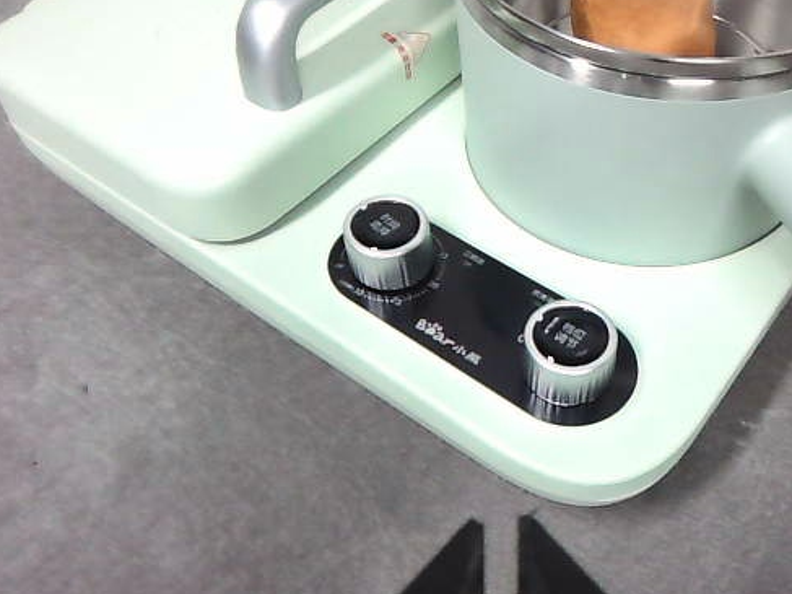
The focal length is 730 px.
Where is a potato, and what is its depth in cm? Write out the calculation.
Pixel: (643, 15)
Opposite edges: (573, 18), (711, 18)
Apparent span = 711 − 573 = 138 px
Real span ≈ 5.2 cm
Depth = focal length × real span / apparent span = 730 × 5.2 / 138 = 27.5 cm
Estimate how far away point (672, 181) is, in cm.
25.7
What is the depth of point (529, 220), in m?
0.300
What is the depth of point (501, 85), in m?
0.259
